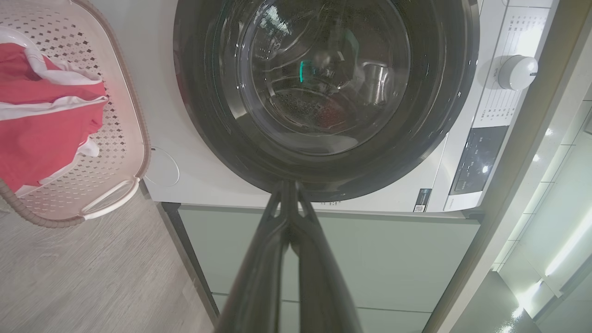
(1) Looking at this photo, would you say the spot at x=198, y=285 is nearer to the camera than the basket at pixel x=116, y=198? Yes or no?
Solution: No
(2) For this image, is the door at pixel x=207, y=120 less than 110 centimetres away from the camera? Yes or no?
Solution: Yes
(3) nearer the camera? the spot at x=391, y=123 or the spot at x=68, y=159
Solution: spot at x=68, y=159
(4) Work out how far the spot at x=159, y=300 is from the camera's viewpoint. Use cm. Digits only.
Solution: 71.1
(5) camera to the spot at x=184, y=80 distance pls
Use cm. Digits only.
Solution: 40.7
(6) the spot at x=373, y=96 further than 60 centimetres from cam
Yes or no?
Solution: No
